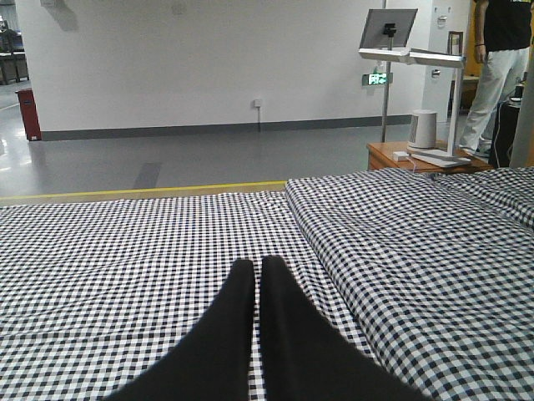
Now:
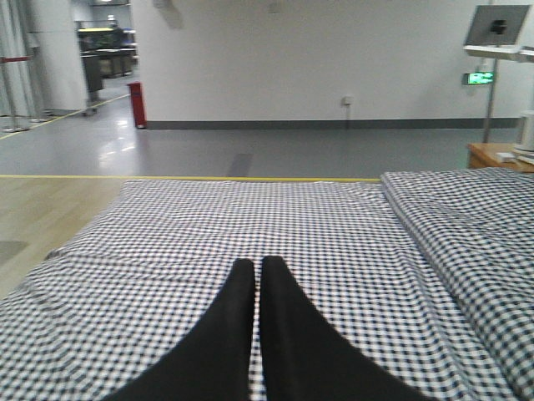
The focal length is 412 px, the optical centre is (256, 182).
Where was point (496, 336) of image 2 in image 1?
[397, 360]
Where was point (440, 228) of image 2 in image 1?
[340, 238]
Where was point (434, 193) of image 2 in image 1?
[334, 199]
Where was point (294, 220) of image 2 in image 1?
[193, 241]
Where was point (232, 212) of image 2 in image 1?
[122, 238]
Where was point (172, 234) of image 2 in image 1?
[44, 273]
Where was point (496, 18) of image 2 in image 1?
[387, 22]
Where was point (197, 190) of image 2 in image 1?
[83, 213]
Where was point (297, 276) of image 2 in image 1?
[190, 310]
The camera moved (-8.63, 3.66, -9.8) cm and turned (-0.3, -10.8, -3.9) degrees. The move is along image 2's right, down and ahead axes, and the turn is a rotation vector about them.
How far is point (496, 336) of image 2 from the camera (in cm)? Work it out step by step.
Same point in image 1: (397, 360)
Lens distortion: small
Without the rotation = (397, 360) rotated by (0.3, 10.8, 3.9) degrees = (476, 385)
Shift in y = 385 - 336 = 49 px
Pixels from centre = 385 - 182 = 203 px
Depth = (focal length * move down - pixels from centre * move ahead) / shift = (412 * 3.66 - 203 * (-9.8)) / 49 = (1507.92 - (-1989.4)) / 49 = 3497.32 / 49 = 71.4 cm
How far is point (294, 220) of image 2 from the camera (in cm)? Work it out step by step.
Same point in image 1: (193, 241)
Lens distortion: small
Without the rotation = (193, 241) rotated by (0.3, 10.8, 3.9) degrees = (267, 236)
Shift in x = 267 - 294 = -27 px
Pixels from centre = 267 - 256 = 11 px
Depth = (focal length * move right - pixels from centre * move ahead) / shift = (412 * (-8.63) - 11 * (-9.8)) / (-27) = (-3555.56 - (-107.8)) / (-27) = -3447.76 / (-27) = 127.7 cm
